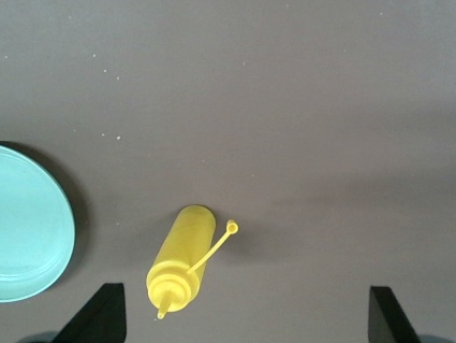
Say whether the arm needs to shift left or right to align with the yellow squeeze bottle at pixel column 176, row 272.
Going by the photo, left.
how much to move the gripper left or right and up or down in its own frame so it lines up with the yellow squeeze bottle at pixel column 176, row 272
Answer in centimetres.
It's 7.7 centimetres left and 7.8 centimetres down.
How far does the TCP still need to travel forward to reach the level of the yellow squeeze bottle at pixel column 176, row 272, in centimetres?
About 19.5 centimetres, forward only.
